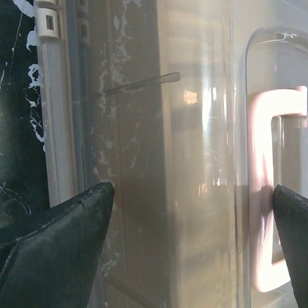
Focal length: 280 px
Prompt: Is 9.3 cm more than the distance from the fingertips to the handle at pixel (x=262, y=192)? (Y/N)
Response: Y.

